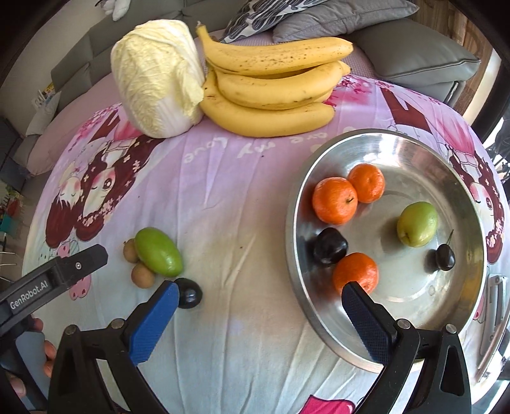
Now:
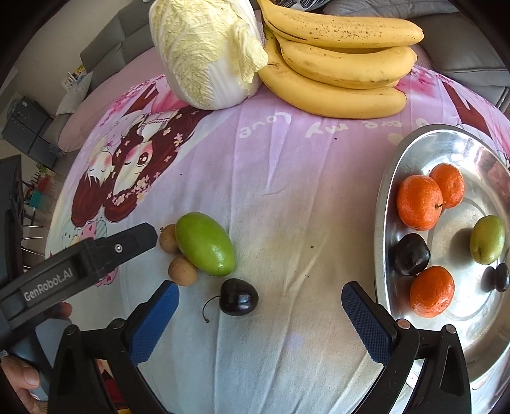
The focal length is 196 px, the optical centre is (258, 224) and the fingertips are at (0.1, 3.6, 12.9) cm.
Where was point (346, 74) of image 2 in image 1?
[271, 98]
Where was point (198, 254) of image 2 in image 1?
[154, 261]
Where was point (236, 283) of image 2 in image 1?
[184, 282]
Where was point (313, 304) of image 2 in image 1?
[246, 294]
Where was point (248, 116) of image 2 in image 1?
[192, 143]
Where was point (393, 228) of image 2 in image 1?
[308, 226]
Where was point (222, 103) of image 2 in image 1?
[170, 133]
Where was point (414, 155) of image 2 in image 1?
[331, 161]
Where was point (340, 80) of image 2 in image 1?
[266, 105]
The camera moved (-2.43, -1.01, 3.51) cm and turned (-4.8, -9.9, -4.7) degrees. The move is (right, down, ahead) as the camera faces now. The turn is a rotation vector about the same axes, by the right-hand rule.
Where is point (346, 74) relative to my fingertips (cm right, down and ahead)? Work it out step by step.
Match in image 1: (271, 98)
Lens distortion: too large to triangulate
Estimated depth: about 12.1 cm
Right of the camera: about 7.7 cm
Down from the camera: about -13.3 cm
From the fingertips = (right, down, depth) - fingertips = (7.7, -13.3, 12.1) - (0.1, 3.6, 12.9) = (7.6, -16.9, -0.8) cm
Between the fingers? no
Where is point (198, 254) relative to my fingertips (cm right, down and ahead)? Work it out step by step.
Match in image 1: (154, 261)
Lens distortion: noticeable, but triangulation still works here
Corrected for the turn = (154, 261) rotated by (4.8, 9.9, 4.7) degrees = (193, 236)
Disparity in y = 236 - 254 = -18 px
Pixels from centre = 236 - 224 = 12 px
Depth = (focal length * move down - pixels from centre * move ahead) / disparity = (196 * (-1.01) - 12 * 3.51) / (-18) = (-197.96 - 42.12) / (-18) = -240.08 / (-18) = 13.3 cm
Right of the camera = (x - centre x) * depth / focal length = (198 - 258) * 13.3 / 196 = -4.1 cm
Down from the camera = (y - centre y) * depth / focal length = (254 - 224) * 13.3 / 196 = 2.0 cm
From the fingertips = (right, down, depth) - fingertips = (-4.1, 2.0, 13.3) - (0.1, 3.6, 12.9) = (-4.2, -1.6, 0.4) cm
Between the fingers? maybe
